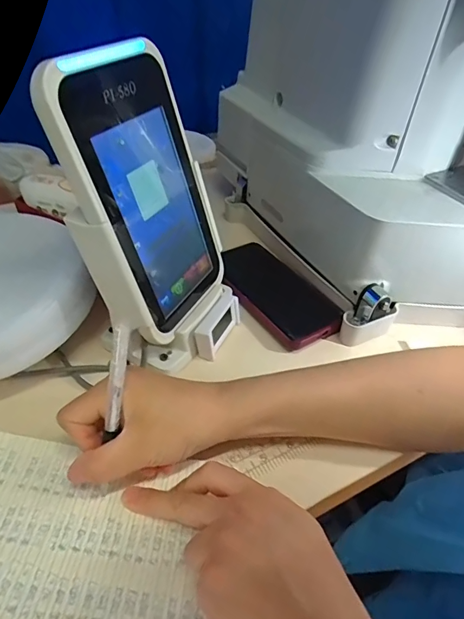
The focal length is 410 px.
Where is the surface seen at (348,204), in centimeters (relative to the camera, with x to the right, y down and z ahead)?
(11.0, -9.9, 38.8)

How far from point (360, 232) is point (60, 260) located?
0.910 ft

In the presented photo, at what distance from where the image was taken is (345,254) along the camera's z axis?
0.417m

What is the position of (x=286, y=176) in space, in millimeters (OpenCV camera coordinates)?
(62, -150, 468)

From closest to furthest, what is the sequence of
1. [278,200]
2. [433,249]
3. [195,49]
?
[433,249], [278,200], [195,49]

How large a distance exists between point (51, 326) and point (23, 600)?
188 mm

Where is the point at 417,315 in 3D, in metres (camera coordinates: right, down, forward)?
(0.196, 0.006, 0.438)

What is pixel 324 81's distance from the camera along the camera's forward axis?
55.1 centimetres

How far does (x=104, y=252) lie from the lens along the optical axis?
0.307 metres

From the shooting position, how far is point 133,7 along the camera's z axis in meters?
1.097

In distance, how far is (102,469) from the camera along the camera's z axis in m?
0.270

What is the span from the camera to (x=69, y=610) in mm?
244

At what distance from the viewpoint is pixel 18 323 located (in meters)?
0.328

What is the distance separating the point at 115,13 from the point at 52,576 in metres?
1.322

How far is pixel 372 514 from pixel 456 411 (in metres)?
0.285

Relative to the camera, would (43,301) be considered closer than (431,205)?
Yes

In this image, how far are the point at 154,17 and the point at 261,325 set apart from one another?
3.571ft

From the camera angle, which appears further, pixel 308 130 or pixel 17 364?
pixel 308 130

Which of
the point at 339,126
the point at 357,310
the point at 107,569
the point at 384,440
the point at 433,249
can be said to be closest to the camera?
the point at 107,569

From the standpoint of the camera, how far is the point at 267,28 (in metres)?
0.538

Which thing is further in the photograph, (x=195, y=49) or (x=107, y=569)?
(x=195, y=49)

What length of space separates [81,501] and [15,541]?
44 millimetres

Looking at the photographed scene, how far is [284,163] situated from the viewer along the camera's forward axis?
462 millimetres
